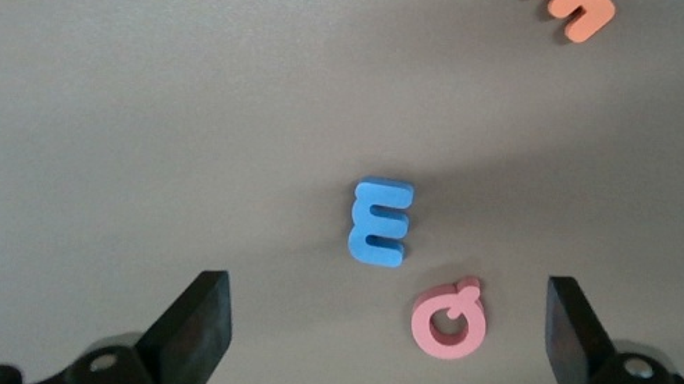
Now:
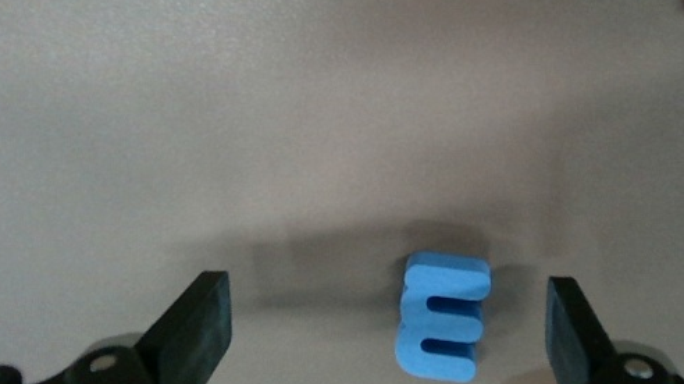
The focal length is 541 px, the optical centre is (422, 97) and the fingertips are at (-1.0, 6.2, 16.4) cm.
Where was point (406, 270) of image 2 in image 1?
[356, 186]
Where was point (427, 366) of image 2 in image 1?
[369, 255]
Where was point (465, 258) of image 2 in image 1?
[397, 180]
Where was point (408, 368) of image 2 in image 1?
[356, 255]
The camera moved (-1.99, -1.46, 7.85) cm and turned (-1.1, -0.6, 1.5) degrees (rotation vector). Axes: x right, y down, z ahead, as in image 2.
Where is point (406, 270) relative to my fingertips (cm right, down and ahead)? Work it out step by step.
Match in image 1: (356, 186)
Lens distortion: small
Corrected for the turn = (356, 186) rotated by (1.1, 0.6, -1.5) degrees = (364, 177)
Parallax in y = 177 − 270 = -93 px
Pixels from centre = 177 − 97 = 80 px
Depth = (focal length × move down − pixels from centre × move ahead) ÷ parallax = (541 × (-1.46) − 80 × 7.85) ÷ (-93) = (-789.86 − 628) ÷ (-93) = -1417.86 ÷ (-93) = 15.2 cm
Right of the camera = (x − centre x) × depth ÷ focal length = (406 − 422) × 15.2 ÷ 541 = -0.4 cm
Down from the camera = (y − centre y) × depth ÷ focal length = (270 − 97) × 15.2 ÷ 541 = 4.9 cm
Offset = (right, down, depth) − fingertips = (-0.4, 4.9, 15.2) − (-1.0, 6.2, 16.4) = (0.6, -1.3, -1.2) cm
Is that point where the fingertips would close? maybe
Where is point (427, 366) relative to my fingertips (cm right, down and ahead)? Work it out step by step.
Match in image 1: (369, 255)
Lens distortion: small
Corrected for the turn = (369, 255) rotated by (1.1, 0.6, -1.5) degrees = (379, 245)
Parallax in y = 245 − 366 = -121 px
Pixels from centre = 245 − 97 = 148 px
Depth = (focal length × move down − pixels from centre × move ahead) ÷ parallax = (541 × (-1.46) − 148 × 7.85) ÷ (-121) = (-789.86 − 1161.8) ÷ (-121) = -1951.66 ÷ (-121) = 16.1 cm
Right of the camera = (x − centre x) × depth ÷ focal length = (427 − 422) × 16.1 ÷ 541 = 0.1 cm
Down from the camera = (y − centre y) × depth ÷ focal length = (366 − 97) × 16.1 ÷ 541 = 8.0 cm
Offset = (right, down, depth) − fingertips = (0.1, 8.0, 16.1) − (-1.0, 6.2, 16.4) = (1.1, 1.8, -0.3) cm
Is that point where the fingertips would close? no
